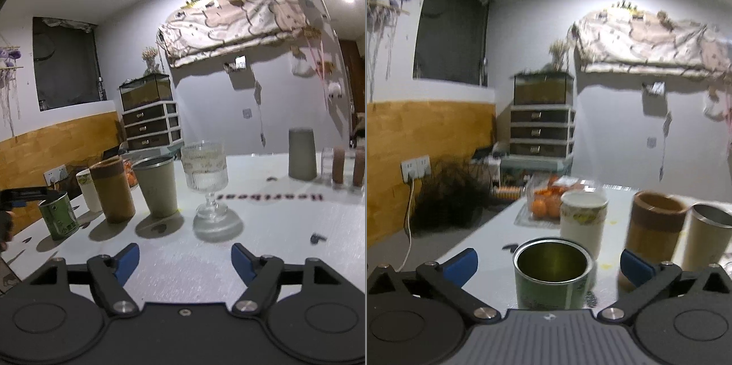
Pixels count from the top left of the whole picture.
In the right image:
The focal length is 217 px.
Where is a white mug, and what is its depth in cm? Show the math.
Pixel: (583, 220)
Edge pixels: (560, 220), (603, 227)
Span in the image = √((603 - 560)² + (227 - 220)²) = 44 px
True span ≈ 5.8 cm
Depth = focal length · true span / span in the image = 217 · 5.8 / 44 = 28.6 cm
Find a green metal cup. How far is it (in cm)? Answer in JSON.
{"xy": [553, 274], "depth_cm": 23.5}
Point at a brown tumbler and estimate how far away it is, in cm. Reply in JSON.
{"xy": [654, 232], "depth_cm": 21.7}
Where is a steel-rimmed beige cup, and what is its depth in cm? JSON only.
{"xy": [707, 237], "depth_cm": 22.1}
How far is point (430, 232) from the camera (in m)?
0.783
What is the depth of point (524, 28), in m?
1.113
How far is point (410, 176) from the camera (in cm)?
80.2
